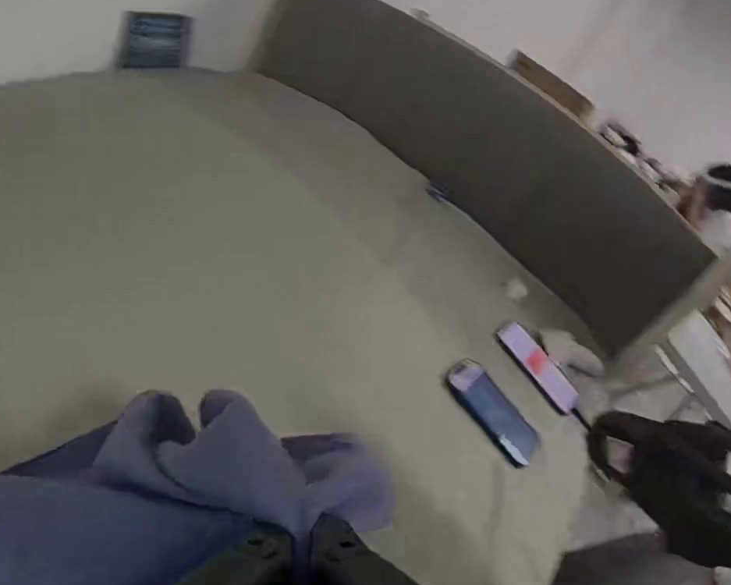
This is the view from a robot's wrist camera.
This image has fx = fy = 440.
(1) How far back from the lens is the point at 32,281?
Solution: approximately 34.0 cm
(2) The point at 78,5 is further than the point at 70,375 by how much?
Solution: approximately 34.3 cm
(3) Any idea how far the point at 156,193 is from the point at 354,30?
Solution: approximately 63.7 cm
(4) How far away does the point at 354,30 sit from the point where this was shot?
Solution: approximately 88.6 cm
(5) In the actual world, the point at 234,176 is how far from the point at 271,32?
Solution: approximately 61.4 cm
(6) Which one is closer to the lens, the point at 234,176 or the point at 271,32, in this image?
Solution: the point at 234,176
